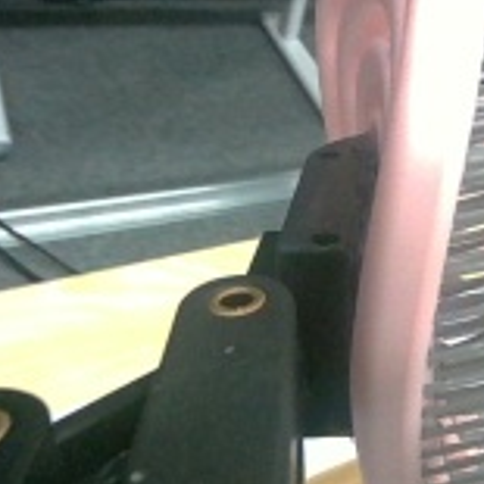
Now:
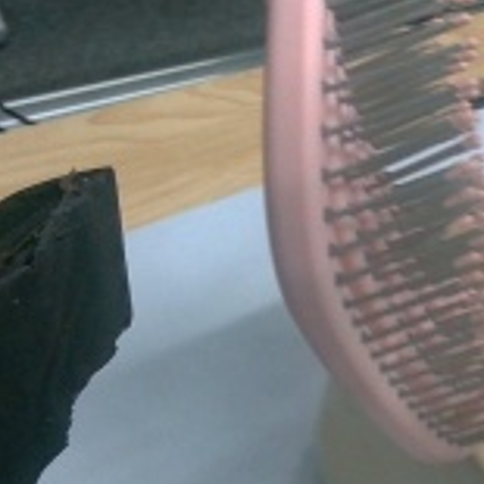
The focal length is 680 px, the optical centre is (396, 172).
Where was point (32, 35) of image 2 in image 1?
[35, 149]
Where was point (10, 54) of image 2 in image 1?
[11, 165]
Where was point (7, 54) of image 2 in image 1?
[8, 165]
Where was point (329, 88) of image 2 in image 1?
moved
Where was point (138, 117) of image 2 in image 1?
[108, 287]
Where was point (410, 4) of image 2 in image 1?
moved
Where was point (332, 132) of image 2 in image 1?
moved
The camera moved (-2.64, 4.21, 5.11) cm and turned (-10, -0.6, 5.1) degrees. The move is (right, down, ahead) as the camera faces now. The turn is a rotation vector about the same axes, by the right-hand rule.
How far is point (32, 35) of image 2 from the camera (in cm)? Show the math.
Same point in image 1: (35, 149)
Lens distortion: small
With the camera's turn undone = (35, 149) rotated by (10, 0.6, -5.1) degrees = (32, 62)
Parallax in y = 62 - 35 = 27 px
Pixels from centre = 62 - 172 = -110 px
Depth = (focal length × move down - pixels from centre × move ahead) / parallax = (680 × 4.21 - (-110) × 5.11) / 27 = (2862.8 - (-562.1)) / 27 = 3424.9 / 27 = 126.8 cm
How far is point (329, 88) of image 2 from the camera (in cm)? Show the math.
Same point in image 1: it moved, so can't triangulate
Depth ≈ 8.2 cm
